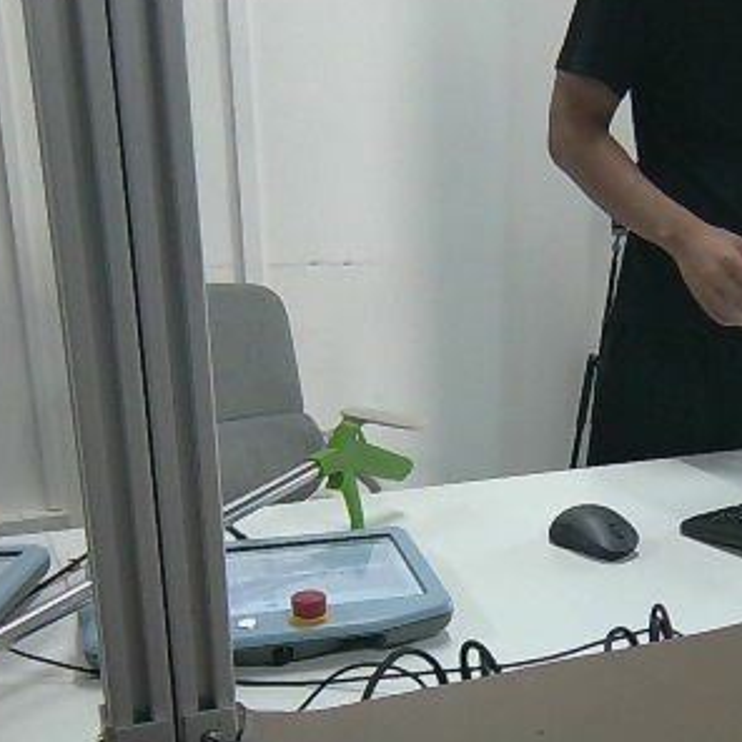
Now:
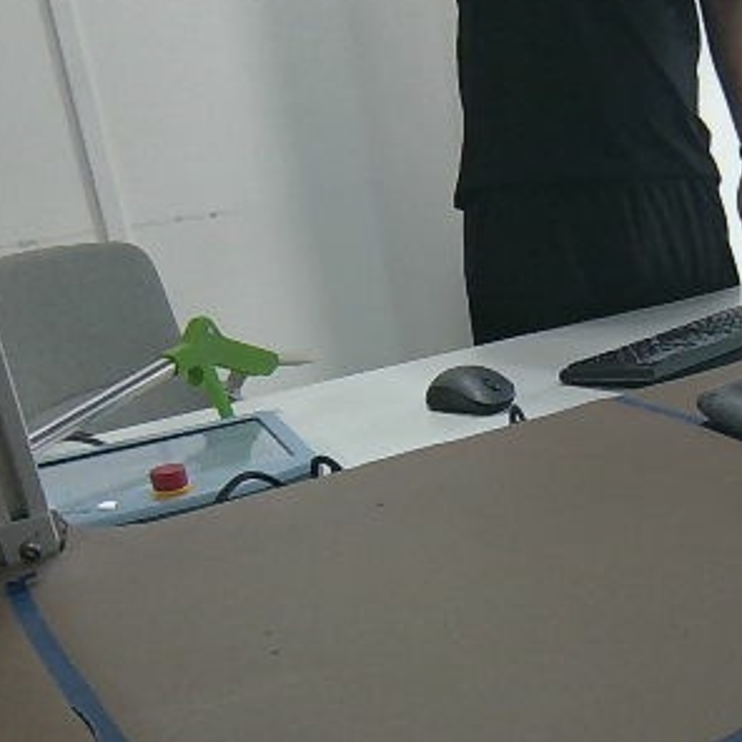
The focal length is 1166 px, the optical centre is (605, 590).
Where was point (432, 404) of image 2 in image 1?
[553, 539]
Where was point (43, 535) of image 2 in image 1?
[225, 725]
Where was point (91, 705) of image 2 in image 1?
out of view
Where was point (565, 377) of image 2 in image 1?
[686, 528]
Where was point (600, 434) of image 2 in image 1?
out of view
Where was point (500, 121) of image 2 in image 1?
[656, 254]
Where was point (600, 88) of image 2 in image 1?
out of view
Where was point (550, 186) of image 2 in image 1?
[693, 323]
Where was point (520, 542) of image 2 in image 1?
out of view
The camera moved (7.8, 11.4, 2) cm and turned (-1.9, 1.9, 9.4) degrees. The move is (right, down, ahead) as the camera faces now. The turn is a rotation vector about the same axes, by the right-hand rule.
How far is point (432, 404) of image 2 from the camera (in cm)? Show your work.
Same point in image 1: (553, 539)
Lens distortion: small
Without the rotation = (553, 539) rotated by (1.9, -1.9, -9.4) degrees = (503, 513)
Shift in y = 513 − 404 = 109 px
Pixels from centre = 513 − 590 = -77 px
Depth = (focal length × move down − pixels from centre × move ahead) / shift = (1166 × 11.4 − (-77) × 2) / 109 = (13292.4 − (-154)) / 109 = 13446.4 / 109 = 123.4 cm
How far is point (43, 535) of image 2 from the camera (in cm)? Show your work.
Same point in image 1: (225, 725)
Lens distortion: small
Without the rotation = (225, 725) rotated by (1.9, -1.9, -9.4) degrees = (208, 751)
Shift in y = 751 − 535 = 216 px
Pixels from centre = 751 − 590 = 161 px
Depth = (focal length × move down − pixels from centre × move ahead) / shift = (1166 × 11.4 − 161 × 2) / 216 = (13292.4 − 322) / 216 = 12970.4 / 216 = 60.0 cm
